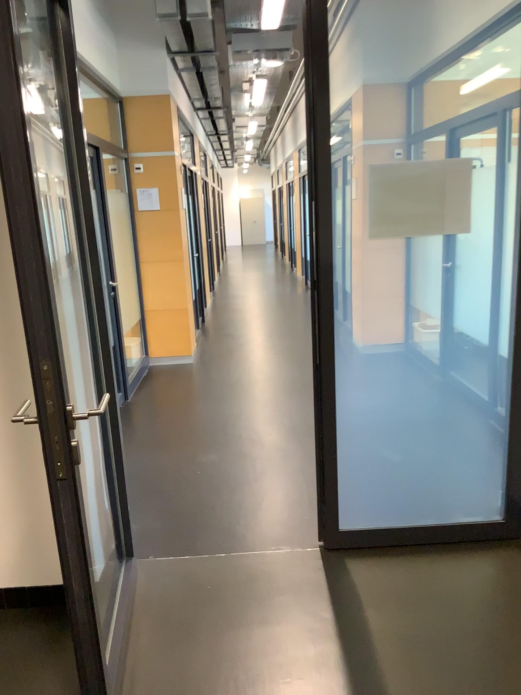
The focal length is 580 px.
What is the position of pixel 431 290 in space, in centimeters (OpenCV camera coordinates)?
(72, -21, 242)

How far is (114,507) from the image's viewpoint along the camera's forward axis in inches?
99.4

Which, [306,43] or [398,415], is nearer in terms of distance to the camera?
[306,43]

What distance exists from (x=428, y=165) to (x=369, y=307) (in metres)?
0.61

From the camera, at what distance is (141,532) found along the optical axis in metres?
2.85

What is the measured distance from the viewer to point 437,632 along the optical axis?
2119 millimetres

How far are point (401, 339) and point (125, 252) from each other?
316 cm

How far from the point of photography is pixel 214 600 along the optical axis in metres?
2.37

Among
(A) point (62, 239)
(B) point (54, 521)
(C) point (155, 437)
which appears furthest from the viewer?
(C) point (155, 437)

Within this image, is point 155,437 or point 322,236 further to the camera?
point 155,437

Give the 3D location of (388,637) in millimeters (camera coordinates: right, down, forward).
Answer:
(470, 1089, 2109)

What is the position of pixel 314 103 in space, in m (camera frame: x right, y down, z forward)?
(0.21, -0.91, 2.21)

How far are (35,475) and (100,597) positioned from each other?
1.82ft

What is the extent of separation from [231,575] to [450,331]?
56.0 inches

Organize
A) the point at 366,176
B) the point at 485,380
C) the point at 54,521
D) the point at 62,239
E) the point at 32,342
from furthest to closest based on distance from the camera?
1. the point at 485,380
2. the point at 366,176
3. the point at 62,239
4. the point at 54,521
5. the point at 32,342

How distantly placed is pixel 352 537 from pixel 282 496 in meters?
0.58

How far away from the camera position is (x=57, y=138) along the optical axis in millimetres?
2139

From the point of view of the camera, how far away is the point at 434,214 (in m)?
2.35

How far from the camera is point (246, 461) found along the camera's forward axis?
3.64m

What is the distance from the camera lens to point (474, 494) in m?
3.04

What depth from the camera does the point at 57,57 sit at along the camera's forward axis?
2152 mm

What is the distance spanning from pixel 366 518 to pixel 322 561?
0.32 m
